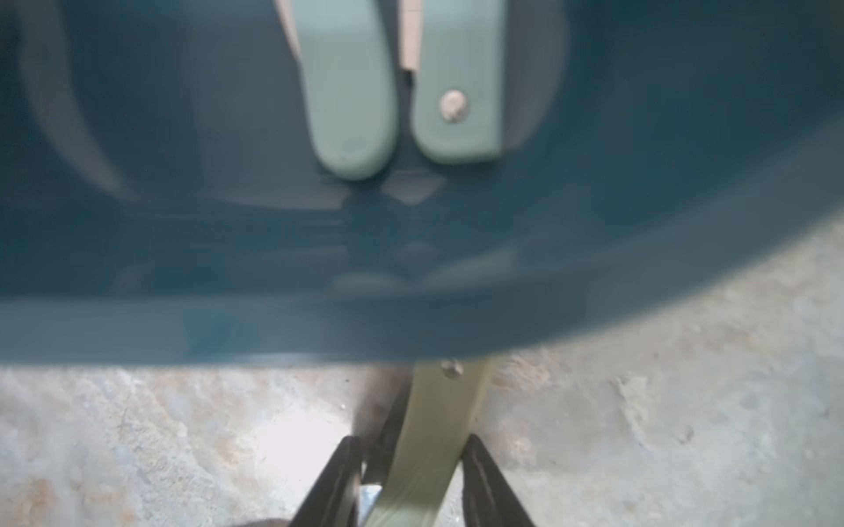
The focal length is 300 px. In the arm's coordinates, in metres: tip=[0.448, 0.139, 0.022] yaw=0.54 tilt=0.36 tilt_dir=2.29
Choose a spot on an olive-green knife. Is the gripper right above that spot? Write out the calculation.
Olive-green knife: pixel (439, 432)
Going straight down, the gripper lands at: (411, 445)
Offset right in the picture ≈ 0.008 m
Offset up in the picture ≈ 0.010 m
Picture right, in the arm's axes = (cos(yaw), sin(yaw)) = (cos(0.54), sin(0.54)) = (0.858, 0.514)
Picture up, in the arm's axes = (-sin(yaw), cos(yaw)) = (-0.514, 0.858)
Move = offset right * picture right + offset up * picture up = 0.008 * (0.858, 0.514) + 0.010 * (-0.514, 0.858) = (0.002, 0.013) m
Goal = tip + move = (0.448, 0.139) + (0.002, 0.013) = (0.450, 0.152) m
Distance to move = sqrt(0.002^2 + 0.013^2) = 0.013 m
Lined up (within 0.02 m)? 0.013 < 0.02, so yes
